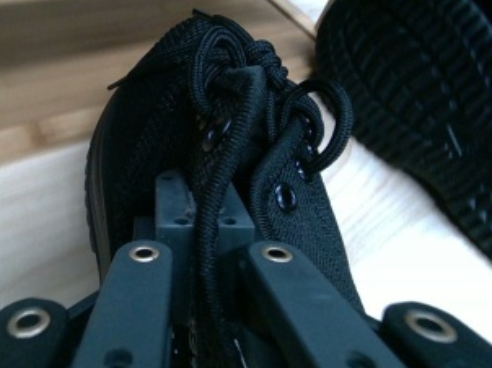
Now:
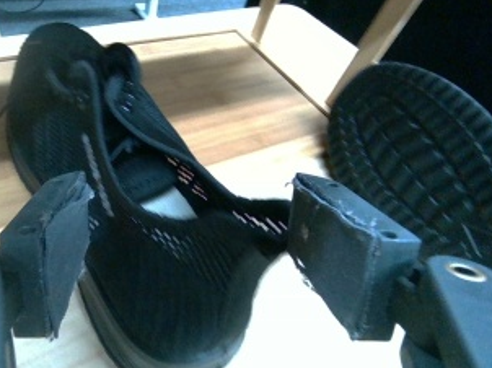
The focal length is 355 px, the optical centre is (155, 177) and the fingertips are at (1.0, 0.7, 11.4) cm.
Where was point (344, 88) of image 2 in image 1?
[333, 3]
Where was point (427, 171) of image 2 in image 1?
[414, 76]
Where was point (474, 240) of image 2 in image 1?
[457, 139]
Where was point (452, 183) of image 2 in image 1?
[438, 85]
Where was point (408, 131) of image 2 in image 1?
[396, 37]
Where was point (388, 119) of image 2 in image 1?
[376, 27]
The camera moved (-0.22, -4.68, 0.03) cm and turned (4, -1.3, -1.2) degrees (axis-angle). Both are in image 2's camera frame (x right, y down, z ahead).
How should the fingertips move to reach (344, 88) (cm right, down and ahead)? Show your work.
Same point in image 1: (333, 3)
Lens distortion: small
Without the rotation = (333, 3) rotated by (-4, 1.3, 1.2) degrees = (341, 35)
Shift in y = 35 - 88 = -53 px
Pixels from centre = 35 - 177 = -142 px
Depth = (focal length · move down - pixels from centre · move ahead) / shift = (355 · (-4.68) - (-142) · 0.03) / (-53) = (-1661.4 - (-4.26)) / (-53) = -1657.14 / (-53) = 31.3 cm
Right of the camera ≈ 16.9 cm
Down from the camera ≈ -7.9 cm
Offset = (right, down, depth) - fingertips = (16.9, -7.9, 31.3) - (1.0, 0.7, 11.4) = (15.9, -8.6, 19.9) cm
Would the fingertips close on that exact spot? no
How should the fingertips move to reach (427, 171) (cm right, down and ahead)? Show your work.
Same point in image 1: (414, 76)
Lens distortion: small
Without the rotation = (414, 76) rotated by (-4, 1.3, 1.2) degrees = (424, 106)
Shift in y = 106 - 171 = -65 px
Pixels from centre = 106 - 177 = -71 px
Depth = (focal length · move down - pixels from centre · move ahead) / shift = (355 · (-4.68) - (-71) · 0.03) / (-65) = (-1661.4 - (-2.13)) / (-65) = -1659.27 / (-65) = 25.5 cm
Right of the camera ≈ 19.8 cm
Down from the camera ≈ -0.4 cm
Offset = (right, down, depth) - fingertips = (19.8, -0.4, 25.5) - (1.0, 0.7, 11.4) = (18.8, -1.1, 14.1) cm
Would the fingertips close on that exact spot? no
